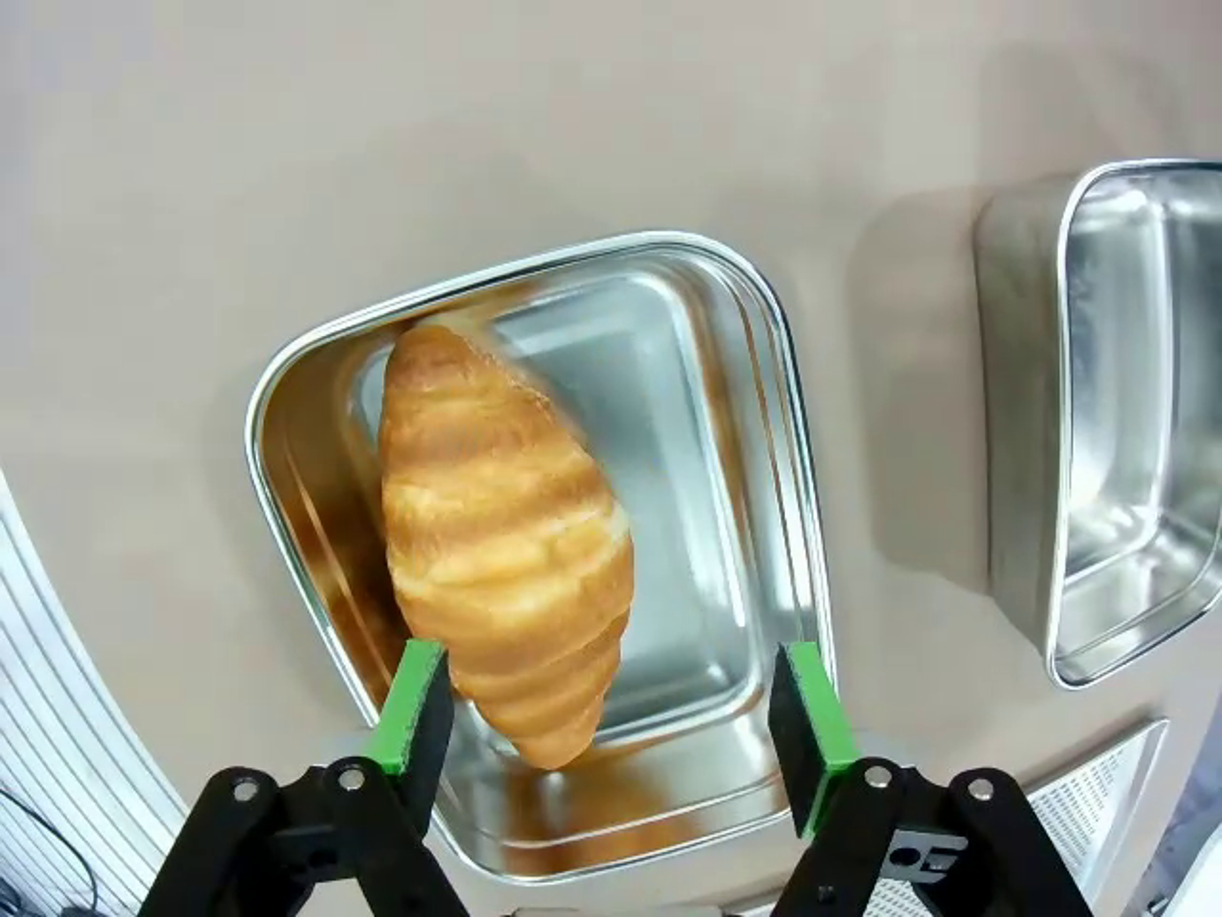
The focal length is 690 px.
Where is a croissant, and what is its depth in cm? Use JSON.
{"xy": [501, 537], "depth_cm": 17.3}
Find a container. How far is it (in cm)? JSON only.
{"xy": [678, 480], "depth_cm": 21.7}
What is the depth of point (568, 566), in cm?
17.9
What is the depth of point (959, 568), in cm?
24.8
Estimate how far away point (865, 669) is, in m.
0.258
